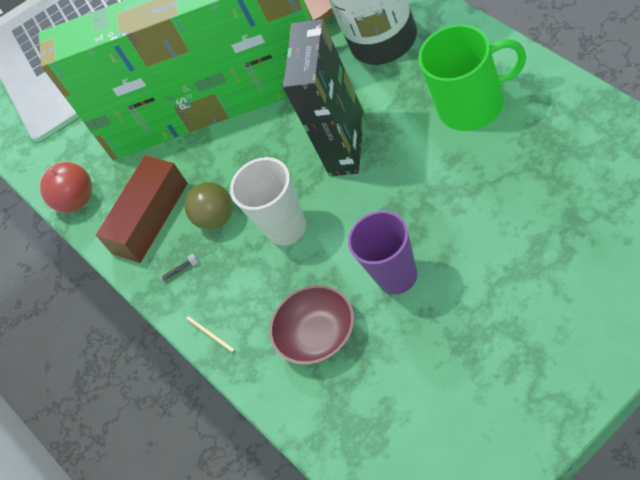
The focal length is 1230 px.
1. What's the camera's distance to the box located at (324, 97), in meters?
1.33m
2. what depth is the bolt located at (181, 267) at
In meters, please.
1.43m
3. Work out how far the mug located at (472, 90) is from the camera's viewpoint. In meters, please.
1.36m
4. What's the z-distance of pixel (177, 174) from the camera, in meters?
1.48m
